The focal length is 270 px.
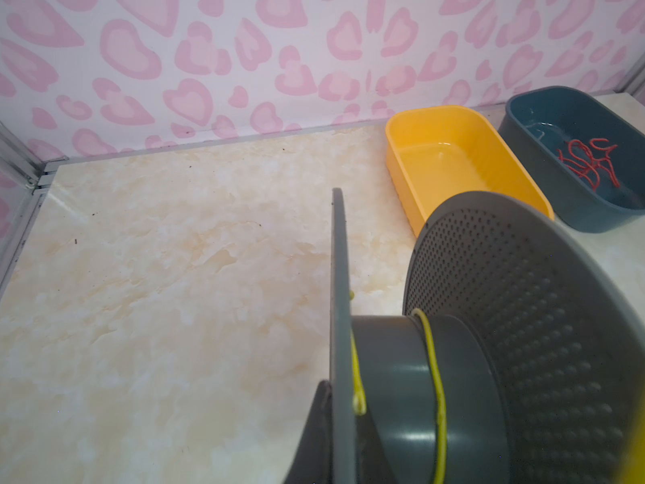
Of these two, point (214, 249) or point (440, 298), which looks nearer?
point (440, 298)

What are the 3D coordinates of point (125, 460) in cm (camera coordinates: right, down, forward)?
(-18.6, 19.4, 26.9)

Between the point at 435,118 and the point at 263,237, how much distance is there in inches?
12.78

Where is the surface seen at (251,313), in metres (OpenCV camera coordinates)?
(-0.085, 0.081, 0.335)

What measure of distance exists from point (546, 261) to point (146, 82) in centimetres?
53.9

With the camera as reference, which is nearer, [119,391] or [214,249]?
[119,391]

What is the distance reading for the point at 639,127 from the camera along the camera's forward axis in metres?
0.484

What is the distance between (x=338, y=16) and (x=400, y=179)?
0.804ft

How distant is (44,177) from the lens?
0.486m

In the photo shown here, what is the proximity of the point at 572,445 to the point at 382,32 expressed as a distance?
19.95 inches

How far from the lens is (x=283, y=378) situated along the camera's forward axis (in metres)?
0.298

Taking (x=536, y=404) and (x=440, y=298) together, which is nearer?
(x=536, y=404)

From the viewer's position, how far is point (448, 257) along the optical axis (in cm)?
12.7

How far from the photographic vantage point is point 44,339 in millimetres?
330

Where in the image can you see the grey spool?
(396, 377)

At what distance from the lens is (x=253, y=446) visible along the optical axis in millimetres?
269

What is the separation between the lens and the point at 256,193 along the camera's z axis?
0.430m

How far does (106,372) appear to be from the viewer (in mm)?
310
